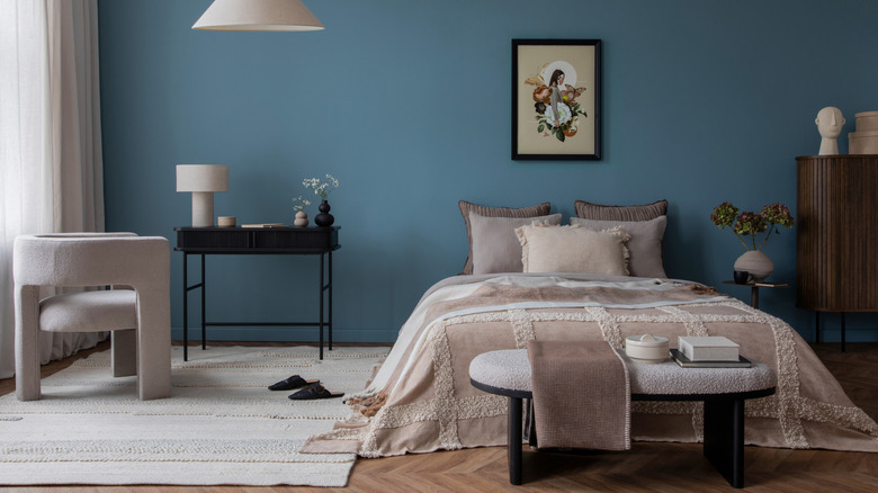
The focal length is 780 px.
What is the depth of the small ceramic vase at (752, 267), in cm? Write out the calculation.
Edges: (738, 256), (771, 274)
Actual size across the line of sight: about 23.9 cm
Apparent size = sqrt((771 - 738)^2 + (274 - 256)^2) = 38 px
Depth = focal length * actual size / apparent size = 780 * 23.9 / 38 = 490.6 cm
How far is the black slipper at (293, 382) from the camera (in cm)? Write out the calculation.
Edges: (267, 389), (319, 380)
Actual size across the line of sight: about 27.6 cm
Apparent size = sqrt((319 - 267)^2 + (389 - 380)^2) = 53 px
Depth = focal length * actual size / apparent size = 780 * 27.6 / 53 = 406.2 cm
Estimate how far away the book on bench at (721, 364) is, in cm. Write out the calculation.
Edges: (670, 357), (752, 365)
Actual size across the line of sight: about 28.4 cm
Apparent size = sqrt((752 - 670)^2 + (365 - 357)^2) = 82 px
Depth = focal length * actual size / apparent size = 780 * 28.4 / 82 = 270.1 cm
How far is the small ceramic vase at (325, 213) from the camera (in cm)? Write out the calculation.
Edges: (324, 199), (324, 227)
Actual size across the line of sight: about 18.0 cm
Apparent size = 227 - 199 = 28 px
Depth = focal length * actual size / apparent size = 780 * 18.0 / 28 = 501.4 cm
